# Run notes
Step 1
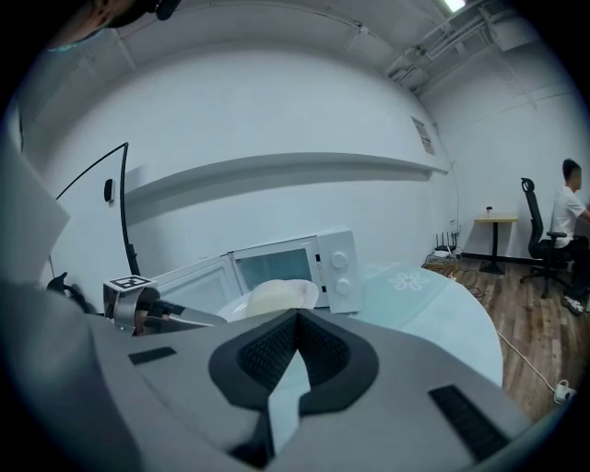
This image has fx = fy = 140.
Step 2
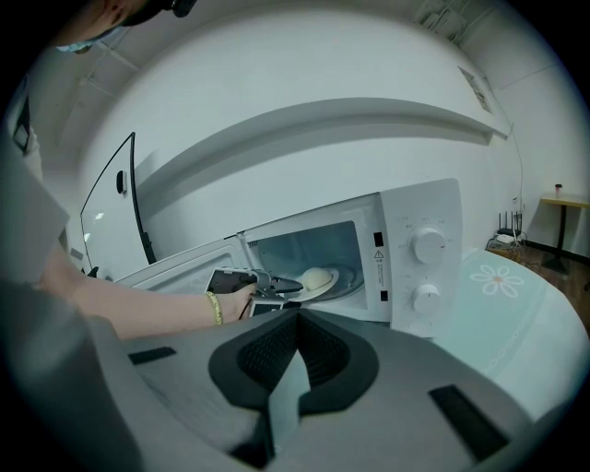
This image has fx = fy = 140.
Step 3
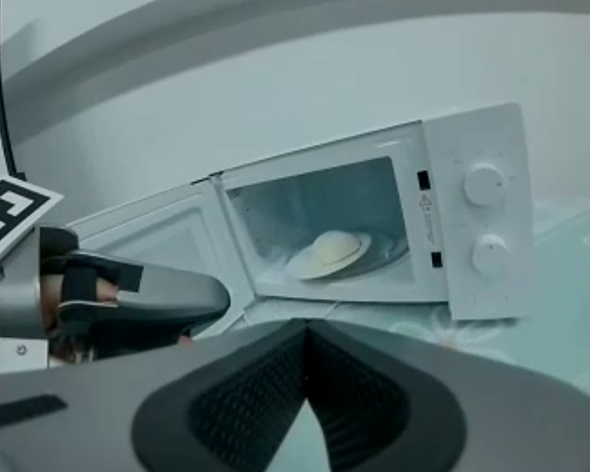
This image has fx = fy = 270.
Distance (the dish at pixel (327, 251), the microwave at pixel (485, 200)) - 0.279m.
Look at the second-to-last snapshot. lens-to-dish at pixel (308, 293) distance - 0.338m.
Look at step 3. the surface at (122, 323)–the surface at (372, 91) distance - 0.848m.
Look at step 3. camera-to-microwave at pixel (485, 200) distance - 0.235m.
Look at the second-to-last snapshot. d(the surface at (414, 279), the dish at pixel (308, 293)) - 0.242m.
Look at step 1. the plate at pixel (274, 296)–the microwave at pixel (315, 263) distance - 0.248m.
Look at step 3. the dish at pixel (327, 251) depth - 0.475m.
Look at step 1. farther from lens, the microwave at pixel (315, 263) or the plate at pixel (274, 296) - The microwave.
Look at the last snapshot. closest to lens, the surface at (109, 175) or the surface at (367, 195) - The surface at (367, 195).
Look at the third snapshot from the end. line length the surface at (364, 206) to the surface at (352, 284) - 0.964m.
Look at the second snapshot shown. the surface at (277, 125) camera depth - 0.608m.
